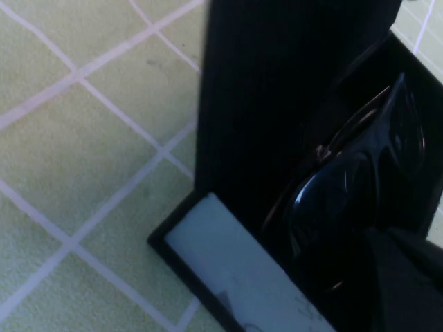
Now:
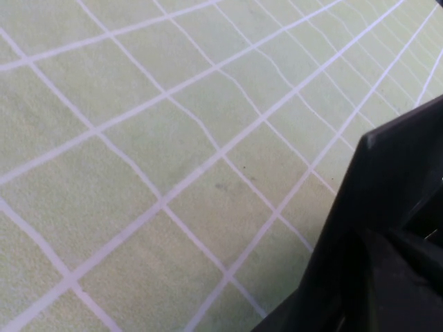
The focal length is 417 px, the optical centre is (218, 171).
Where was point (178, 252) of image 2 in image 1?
[99, 127]
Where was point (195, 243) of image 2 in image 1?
[121, 119]
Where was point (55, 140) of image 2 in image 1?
out of view
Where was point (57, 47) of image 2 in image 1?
out of view
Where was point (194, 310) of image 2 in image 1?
[120, 184]
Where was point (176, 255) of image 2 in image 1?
[98, 129]
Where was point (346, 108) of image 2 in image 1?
out of view
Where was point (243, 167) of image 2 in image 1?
[182, 45]
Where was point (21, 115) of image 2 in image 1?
out of view
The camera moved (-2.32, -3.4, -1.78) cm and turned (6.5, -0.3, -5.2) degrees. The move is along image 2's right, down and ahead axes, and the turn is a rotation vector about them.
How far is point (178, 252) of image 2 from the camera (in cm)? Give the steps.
In image 1: (99, 127)
Lens distortion: small
Without the rotation = (99, 127) rotated by (-6.5, 0.3, 5.2) degrees = (104, 164)
Disparity in y = 164 - 252 = -88 px
Pixels from centre = 164 - 171 = -7 px
Depth = (focal length × move down - pixels from centre × move ahead) / disparity = (417 × (-3.4) - (-7) × (-1.78)) / (-88) = (-1417.8 - 12.46) / (-88) = -1430.26 / (-88) = 16.3 cm
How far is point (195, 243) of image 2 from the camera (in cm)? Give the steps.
In image 1: (121, 119)
Lens distortion: small
Without the rotation = (121, 119) rotated by (-6.5, 0.3, 5.2) degrees = (127, 158)
Disparity in y = 158 - 243 = -85 px
Pixels from centre = 158 - 171 = -13 px
Depth = (focal length × move down - pixels from centre × move ahead) / disparity = (417 × (-3.4) - (-13) × (-1.78)) / (-85) = (-1417.8 - 23.14) / (-85) = -1440.94 / (-85) = 17.0 cm
